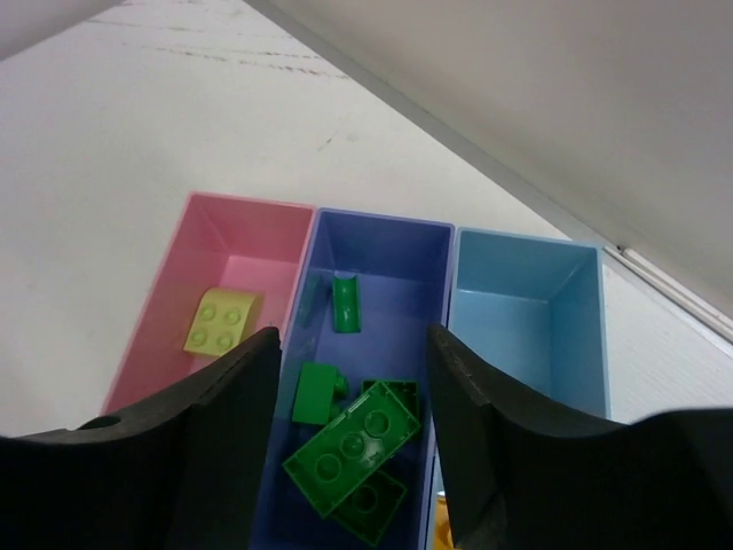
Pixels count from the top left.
[request] Which side of the green brick at (x=349, y=449) would I tap, right or left as seen in the image, to move it farther from the pale yellow-green lego at (x=227, y=314)?
[reply] left
[request] Which direction should a lid resting on the pale yellow-green lego at (x=227, y=314) be shifted in the image to cover the green brick at (x=349, y=449) instead, left or right?
[reply] right
